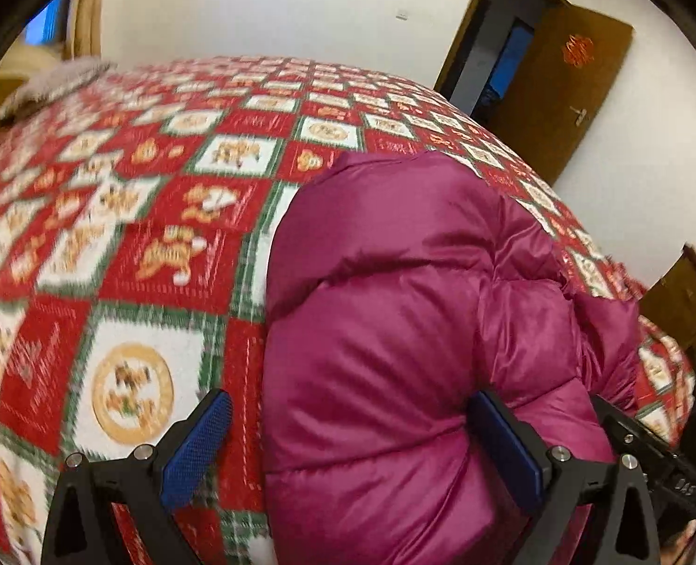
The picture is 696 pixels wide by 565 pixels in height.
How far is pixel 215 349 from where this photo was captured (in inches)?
4.74

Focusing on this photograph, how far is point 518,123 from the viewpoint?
5.852 ft

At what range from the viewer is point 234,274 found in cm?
15.0

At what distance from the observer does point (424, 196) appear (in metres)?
0.109

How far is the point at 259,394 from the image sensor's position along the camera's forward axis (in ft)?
0.373

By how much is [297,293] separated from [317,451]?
0.185ft

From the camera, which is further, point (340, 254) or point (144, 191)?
point (144, 191)

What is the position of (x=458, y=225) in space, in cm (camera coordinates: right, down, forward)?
(4.4, -2.4, 10.8)

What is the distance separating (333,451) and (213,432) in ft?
0.145

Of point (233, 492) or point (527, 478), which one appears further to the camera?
point (233, 492)

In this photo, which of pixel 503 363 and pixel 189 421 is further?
pixel 503 363

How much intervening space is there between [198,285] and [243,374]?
5.7cm

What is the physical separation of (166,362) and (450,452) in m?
0.124

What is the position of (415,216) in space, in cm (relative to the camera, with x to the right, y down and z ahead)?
(2.5, -2.5, 10.5)

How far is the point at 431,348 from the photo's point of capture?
0.294 feet

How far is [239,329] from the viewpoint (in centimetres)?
13.0

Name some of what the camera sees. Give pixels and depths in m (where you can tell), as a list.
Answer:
- brown door (562, 88)
- magenta puffer jacket (394, 340): 0.087 m
- red patchwork bedspread (126, 247): 0.142 m

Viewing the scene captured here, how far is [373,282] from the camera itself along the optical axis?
97 mm
